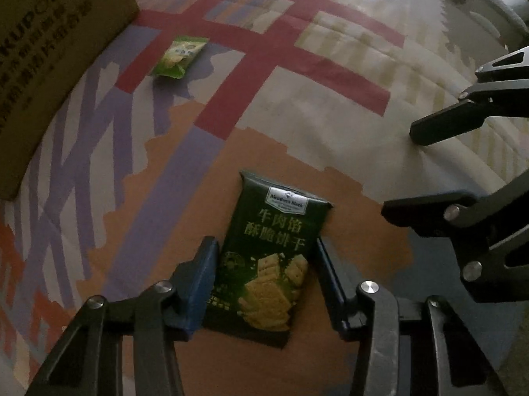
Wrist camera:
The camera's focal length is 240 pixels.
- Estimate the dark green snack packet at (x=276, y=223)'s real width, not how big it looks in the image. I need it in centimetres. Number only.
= 4.3
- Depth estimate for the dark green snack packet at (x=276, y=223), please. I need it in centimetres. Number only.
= 11.7
